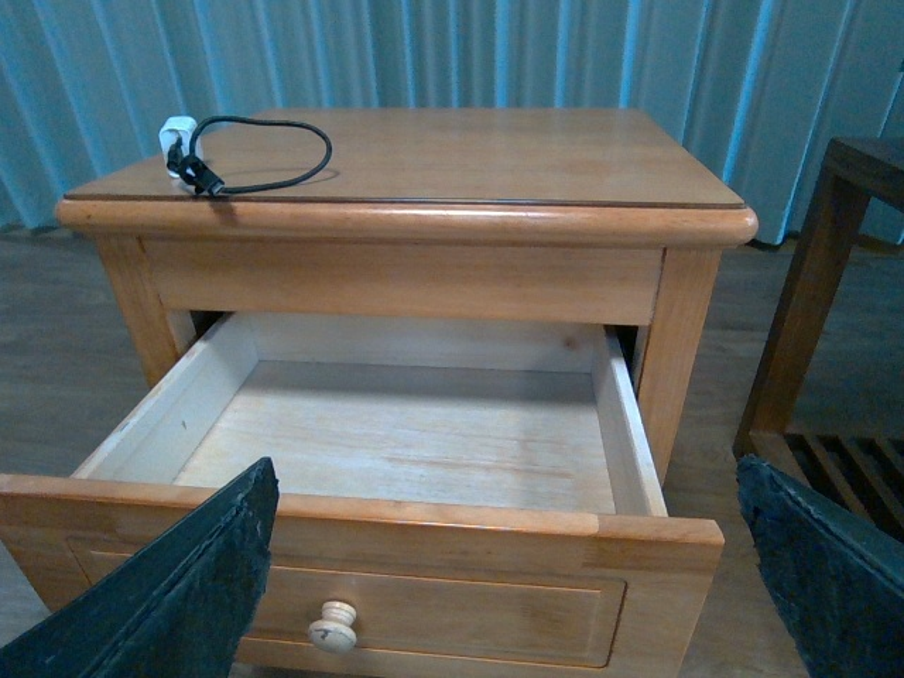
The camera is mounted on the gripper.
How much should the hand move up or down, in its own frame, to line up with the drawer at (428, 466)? 9.0 inches down
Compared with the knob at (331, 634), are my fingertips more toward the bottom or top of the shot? Top
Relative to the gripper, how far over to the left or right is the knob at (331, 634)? 2.7 inches left
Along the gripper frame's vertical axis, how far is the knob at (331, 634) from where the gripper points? 7.7 inches down
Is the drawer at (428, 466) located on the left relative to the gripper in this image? Yes
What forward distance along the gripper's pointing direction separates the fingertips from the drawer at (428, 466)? 9.9 inches
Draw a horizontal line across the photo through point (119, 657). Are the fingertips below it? No
